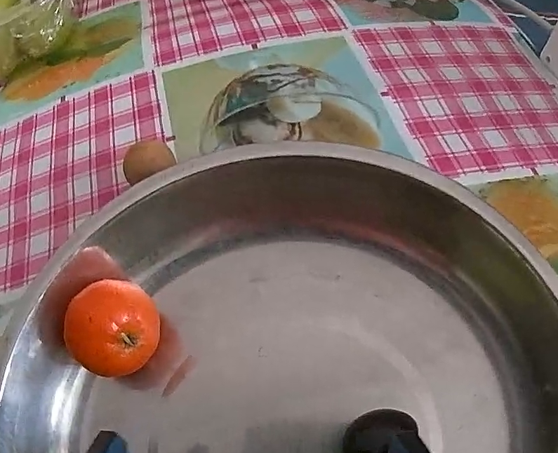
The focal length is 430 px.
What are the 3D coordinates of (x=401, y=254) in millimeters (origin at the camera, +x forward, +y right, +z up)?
(177, 52, -10)

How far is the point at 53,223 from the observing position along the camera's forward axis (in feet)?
0.67

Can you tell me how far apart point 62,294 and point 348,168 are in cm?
12.3

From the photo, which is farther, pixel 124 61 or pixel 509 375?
pixel 124 61

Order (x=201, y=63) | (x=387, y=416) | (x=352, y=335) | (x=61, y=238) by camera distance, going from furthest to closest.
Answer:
(x=201, y=63) > (x=61, y=238) > (x=352, y=335) > (x=387, y=416)

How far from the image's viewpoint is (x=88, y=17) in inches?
12.30

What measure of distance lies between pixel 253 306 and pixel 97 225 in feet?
0.23

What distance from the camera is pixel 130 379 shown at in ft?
0.52

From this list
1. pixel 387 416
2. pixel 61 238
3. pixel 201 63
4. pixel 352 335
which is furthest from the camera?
pixel 201 63

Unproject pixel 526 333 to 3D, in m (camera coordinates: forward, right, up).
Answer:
(0.147, 0.099, -0.037)

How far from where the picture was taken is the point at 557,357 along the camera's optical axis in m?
0.13

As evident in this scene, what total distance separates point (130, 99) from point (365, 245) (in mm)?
162

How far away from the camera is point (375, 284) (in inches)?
6.89

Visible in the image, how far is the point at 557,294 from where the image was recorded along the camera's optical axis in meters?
0.14

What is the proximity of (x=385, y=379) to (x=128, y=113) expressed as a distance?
19.6 centimetres

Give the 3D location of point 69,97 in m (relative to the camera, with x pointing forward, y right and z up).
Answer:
(0.249, -0.131, 0.090)

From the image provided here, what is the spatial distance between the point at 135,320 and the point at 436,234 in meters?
0.12

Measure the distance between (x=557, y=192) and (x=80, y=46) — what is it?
0.33 metres

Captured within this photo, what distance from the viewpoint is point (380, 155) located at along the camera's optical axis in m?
0.17

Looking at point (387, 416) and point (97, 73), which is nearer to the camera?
point (387, 416)

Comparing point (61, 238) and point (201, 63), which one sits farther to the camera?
point (201, 63)

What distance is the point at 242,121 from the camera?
226mm

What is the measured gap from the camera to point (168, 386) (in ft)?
0.52
